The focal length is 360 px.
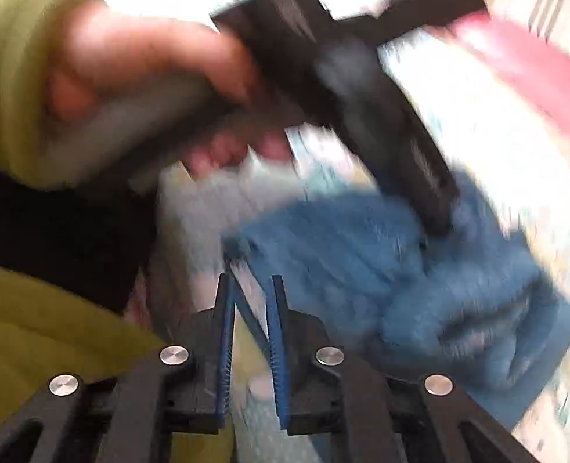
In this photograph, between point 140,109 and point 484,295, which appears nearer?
point 140,109

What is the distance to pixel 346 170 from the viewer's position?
0.30m

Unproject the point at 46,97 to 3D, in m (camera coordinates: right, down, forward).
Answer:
(-0.110, -0.061, 0.129)

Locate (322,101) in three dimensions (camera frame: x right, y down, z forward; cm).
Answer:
(1.5, -4.8, 12.6)

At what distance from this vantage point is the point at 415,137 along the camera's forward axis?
132 millimetres

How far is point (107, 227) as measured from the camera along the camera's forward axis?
0.25 metres

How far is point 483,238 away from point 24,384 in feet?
0.90

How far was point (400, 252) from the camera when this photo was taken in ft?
0.59

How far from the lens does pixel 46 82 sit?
4.93 inches

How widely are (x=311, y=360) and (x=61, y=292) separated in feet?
0.58

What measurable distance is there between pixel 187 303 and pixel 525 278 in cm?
22.4

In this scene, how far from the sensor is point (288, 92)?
0.412 feet

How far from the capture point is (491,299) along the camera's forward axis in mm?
159

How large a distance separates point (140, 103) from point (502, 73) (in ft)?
2.84

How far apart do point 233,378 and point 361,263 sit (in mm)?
104

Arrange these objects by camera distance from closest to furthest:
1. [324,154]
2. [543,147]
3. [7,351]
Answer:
[7,351]
[324,154]
[543,147]

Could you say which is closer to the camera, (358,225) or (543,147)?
(358,225)

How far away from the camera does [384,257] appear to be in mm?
179

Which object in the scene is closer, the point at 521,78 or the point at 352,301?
the point at 352,301

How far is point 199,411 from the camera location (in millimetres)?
66

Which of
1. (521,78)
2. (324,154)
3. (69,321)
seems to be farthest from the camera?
(521,78)

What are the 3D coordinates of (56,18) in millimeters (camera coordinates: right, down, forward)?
(-101, -94, 114)

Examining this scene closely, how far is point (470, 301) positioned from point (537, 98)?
2.468ft
